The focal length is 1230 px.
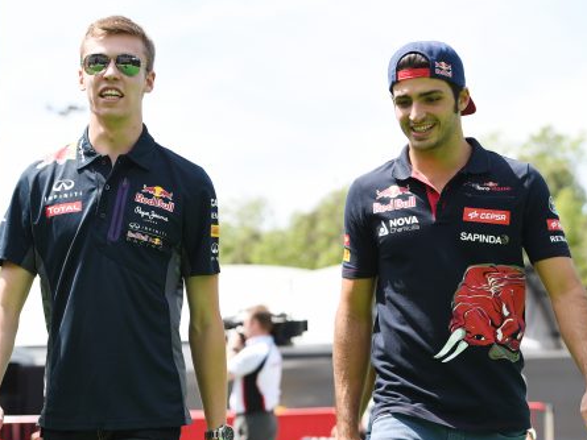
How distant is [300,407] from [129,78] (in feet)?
55.9

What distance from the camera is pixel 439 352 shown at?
4245mm

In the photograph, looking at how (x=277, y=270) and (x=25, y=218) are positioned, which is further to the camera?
(x=277, y=270)

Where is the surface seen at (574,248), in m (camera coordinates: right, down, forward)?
(15.71, 1.59, 68.77)

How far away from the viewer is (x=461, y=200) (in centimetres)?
437

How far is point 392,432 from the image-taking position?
170 inches

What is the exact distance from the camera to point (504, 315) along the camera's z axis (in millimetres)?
4304

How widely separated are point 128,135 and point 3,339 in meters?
0.78

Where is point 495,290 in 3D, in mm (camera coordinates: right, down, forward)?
(704, 246, 4282)

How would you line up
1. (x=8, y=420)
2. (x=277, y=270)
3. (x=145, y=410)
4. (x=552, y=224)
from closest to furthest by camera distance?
(x=145, y=410), (x=552, y=224), (x=8, y=420), (x=277, y=270)

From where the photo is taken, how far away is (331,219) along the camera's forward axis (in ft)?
259

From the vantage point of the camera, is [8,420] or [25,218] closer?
[25,218]

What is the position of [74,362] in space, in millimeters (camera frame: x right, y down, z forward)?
(-676, 442, 3775)

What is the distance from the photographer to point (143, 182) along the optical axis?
13.0 ft

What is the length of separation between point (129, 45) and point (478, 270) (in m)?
1.42

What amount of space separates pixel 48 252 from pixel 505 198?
162 cm

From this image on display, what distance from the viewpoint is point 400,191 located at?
444 centimetres

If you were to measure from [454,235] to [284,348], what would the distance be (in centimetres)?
1783

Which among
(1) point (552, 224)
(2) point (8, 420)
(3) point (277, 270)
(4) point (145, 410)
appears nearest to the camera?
(4) point (145, 410)

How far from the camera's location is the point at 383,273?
14.6 feet

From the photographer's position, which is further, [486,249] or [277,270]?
[277,270]

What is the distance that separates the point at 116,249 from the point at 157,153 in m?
0.40

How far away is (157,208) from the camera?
154 inches
